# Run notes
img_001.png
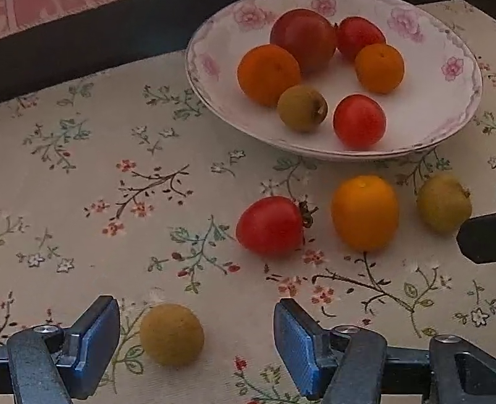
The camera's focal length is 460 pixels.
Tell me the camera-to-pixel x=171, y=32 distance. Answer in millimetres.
320 mm
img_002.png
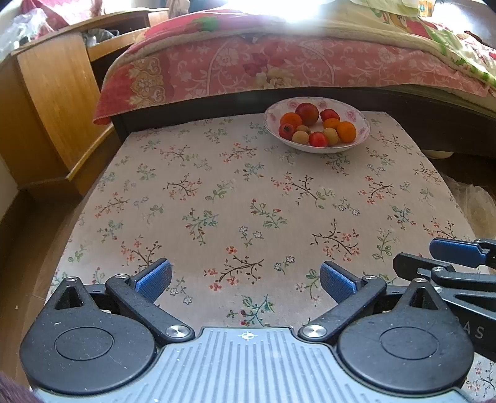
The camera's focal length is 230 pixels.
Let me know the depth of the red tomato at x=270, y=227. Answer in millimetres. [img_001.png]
203 mm
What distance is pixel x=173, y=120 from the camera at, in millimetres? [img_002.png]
451 mm
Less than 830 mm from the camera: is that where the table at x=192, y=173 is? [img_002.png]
yes
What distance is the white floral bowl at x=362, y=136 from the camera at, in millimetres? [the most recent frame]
319 mm
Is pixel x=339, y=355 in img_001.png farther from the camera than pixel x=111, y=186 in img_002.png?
no
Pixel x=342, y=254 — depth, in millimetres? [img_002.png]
231 mm
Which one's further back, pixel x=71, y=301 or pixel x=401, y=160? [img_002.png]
pixel x=401, y=160
